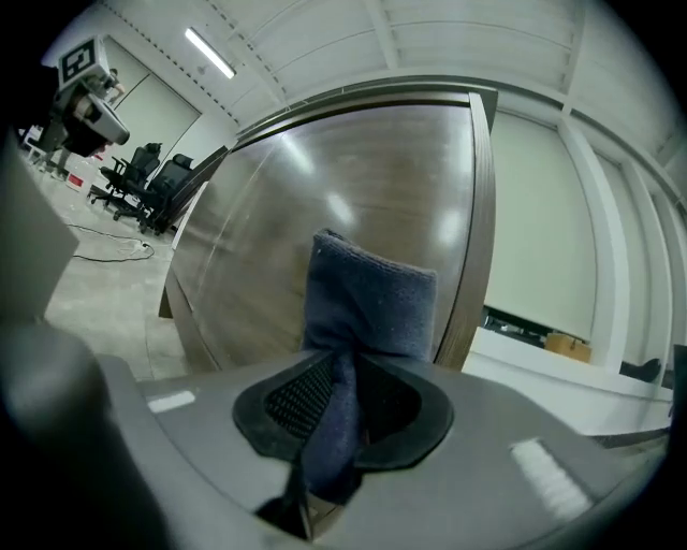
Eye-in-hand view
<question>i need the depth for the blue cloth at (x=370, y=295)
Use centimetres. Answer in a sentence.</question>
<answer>The blue cloth at (x=370, y=295) lies at roughly 9.1 centimetres from the camera.</answer>
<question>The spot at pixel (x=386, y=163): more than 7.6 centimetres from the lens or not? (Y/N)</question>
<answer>Y</answer>
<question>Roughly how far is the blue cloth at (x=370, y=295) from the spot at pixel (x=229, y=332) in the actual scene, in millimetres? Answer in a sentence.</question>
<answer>In the real scene, the blue cloth at (x=370, y=295) and the spot at pixel (x=229, y=332) are separated by 166 millimetres, point to point.</answer>
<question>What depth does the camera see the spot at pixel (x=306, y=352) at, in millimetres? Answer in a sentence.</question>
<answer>Along the camera's viewing axis, the spot at pixel (x=306, y=352) is 91 millimetres out.</answer>
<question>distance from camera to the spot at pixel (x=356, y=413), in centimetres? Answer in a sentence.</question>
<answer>The spot at pixel (x=356, y=413) is at a depth of 8.9 centimetres.</answer>
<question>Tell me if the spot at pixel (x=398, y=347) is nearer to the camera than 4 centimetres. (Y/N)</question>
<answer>N</answer>
